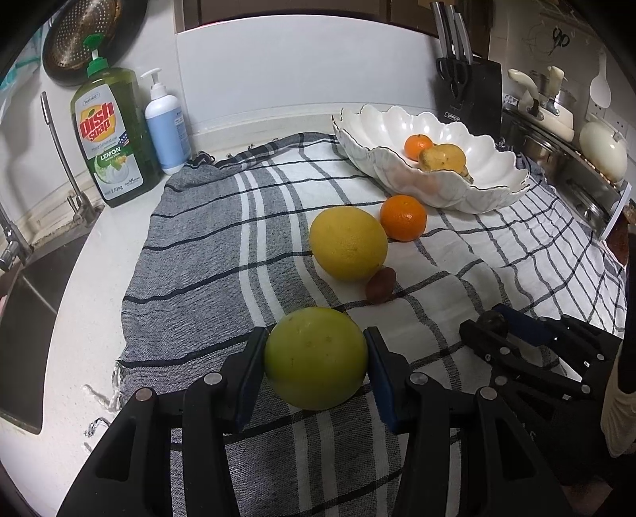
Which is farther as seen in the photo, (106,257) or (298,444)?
(106,257)

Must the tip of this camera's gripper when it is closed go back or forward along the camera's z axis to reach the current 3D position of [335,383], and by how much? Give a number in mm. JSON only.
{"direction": "back", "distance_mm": 45}

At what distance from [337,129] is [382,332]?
239 mm

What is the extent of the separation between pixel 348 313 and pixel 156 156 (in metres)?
0.38

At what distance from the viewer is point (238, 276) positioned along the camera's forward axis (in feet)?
0.64

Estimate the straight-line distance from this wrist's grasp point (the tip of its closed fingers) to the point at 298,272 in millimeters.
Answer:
75

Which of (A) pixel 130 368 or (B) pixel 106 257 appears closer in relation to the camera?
(A) pixel 130 368

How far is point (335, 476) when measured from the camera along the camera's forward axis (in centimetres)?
10.1

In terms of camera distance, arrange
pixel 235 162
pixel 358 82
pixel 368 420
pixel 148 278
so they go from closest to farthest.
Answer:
pixel 368 420, pixel 148 278, pixel 235 162, pixel 358 82

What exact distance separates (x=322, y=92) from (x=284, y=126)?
101 mm

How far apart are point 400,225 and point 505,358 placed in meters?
0.14

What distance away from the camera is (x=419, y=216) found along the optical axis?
0.20m

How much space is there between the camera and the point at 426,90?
39.3cm

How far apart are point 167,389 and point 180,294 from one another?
81 mm

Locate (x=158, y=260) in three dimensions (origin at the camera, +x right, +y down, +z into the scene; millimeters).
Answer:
(-154, -9, 204)

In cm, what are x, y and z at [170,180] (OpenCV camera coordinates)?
(-20.1, -12.5, 28.2)

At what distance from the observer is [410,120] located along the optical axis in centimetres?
35.7

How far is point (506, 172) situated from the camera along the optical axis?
262 mm

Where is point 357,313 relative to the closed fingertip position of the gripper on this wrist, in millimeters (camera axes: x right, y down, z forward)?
(31, -4, 42)

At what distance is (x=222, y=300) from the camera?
180mm

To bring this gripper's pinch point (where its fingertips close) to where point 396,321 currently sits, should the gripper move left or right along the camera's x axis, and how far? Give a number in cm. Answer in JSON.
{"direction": "right", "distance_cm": 5.9}

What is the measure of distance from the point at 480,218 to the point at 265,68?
40.8 cm

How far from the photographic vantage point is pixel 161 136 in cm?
27.9

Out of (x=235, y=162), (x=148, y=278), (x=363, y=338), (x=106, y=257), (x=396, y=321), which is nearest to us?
(x=363, y=338)

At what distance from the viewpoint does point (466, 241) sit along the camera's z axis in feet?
0.73

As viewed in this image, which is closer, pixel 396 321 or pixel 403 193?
pixel 396 321

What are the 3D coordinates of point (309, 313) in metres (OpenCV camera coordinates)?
(-0.002, 0.018, 0.100)
